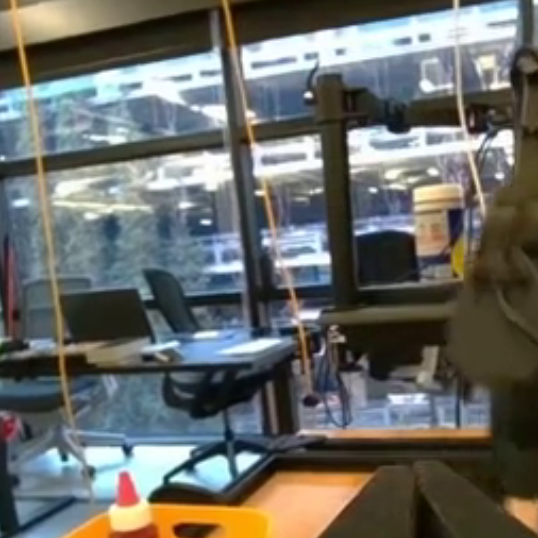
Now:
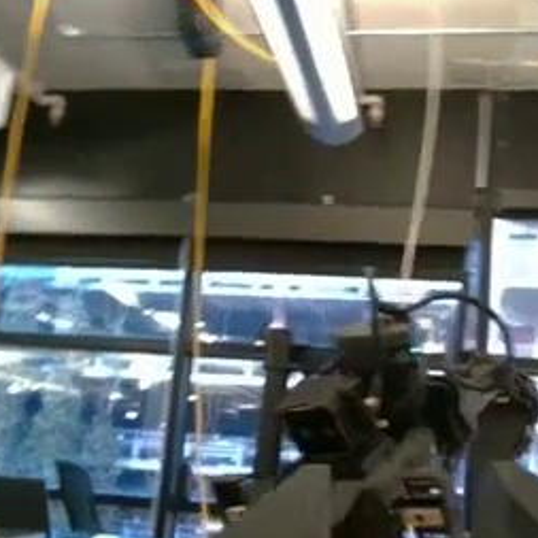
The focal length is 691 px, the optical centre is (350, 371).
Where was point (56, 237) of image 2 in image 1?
[79, 38]
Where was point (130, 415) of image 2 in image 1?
[205, 222]
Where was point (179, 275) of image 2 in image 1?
[216, 56]
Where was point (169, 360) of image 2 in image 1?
[227, 154]
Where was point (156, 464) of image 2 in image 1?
[239, 264]
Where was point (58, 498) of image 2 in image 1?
[155, 308]
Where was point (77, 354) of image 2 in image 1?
[137, 166]
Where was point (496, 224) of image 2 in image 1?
out of view
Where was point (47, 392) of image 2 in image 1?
[121, 213]
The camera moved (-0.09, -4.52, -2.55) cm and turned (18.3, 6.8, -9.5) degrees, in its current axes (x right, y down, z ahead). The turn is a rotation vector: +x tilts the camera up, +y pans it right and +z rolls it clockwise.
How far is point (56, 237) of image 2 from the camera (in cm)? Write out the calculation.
In image 1: (79, 38)
Lens distortion: small
Without the rotation = (79, 38) rotated by (-18.3, -6.8, 9.5) degrees = (53, 228)
Parallax in y = 228 - 237 = -9 px, too small to triangulate
Estimated depth: about 354.2 cm
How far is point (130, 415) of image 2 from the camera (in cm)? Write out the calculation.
In image 1: (205, 222)
Lens distortion: small
Without the rotation = (205, 222) rotated by (-18.3, -6.8, 9.5) degrees = (130, 414)
Parallax in y = 414 - 415 = -1 px, too small to triangulate
Estimated depth: about 346.4 cm
